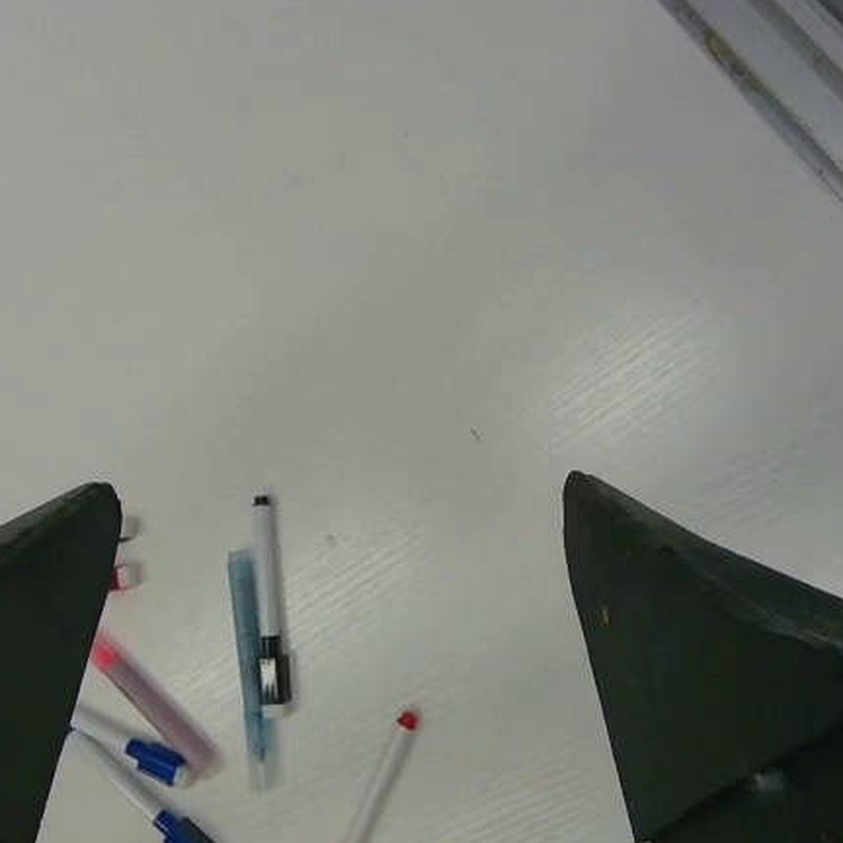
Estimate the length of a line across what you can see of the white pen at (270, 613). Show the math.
True size ≈ 10.9 cm
Opposite edges: (261, 496), (278, 716)
Size in pixels = √((278 - 261)² + (716 - 496)²) = 221 px
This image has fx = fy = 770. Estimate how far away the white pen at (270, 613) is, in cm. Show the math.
Distance from the camera = focal length · true size / size in pixels = 770 · 10.9 / 221 = 38.0 cm
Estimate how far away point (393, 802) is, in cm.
36.7
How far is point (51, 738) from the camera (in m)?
0.117
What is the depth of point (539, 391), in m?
0.373
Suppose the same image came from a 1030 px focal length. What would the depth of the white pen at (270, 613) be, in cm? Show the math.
Distance from the camera = focal length · true size / size in pixels = 1030 · 10.9 / 221 = 50.8 cm
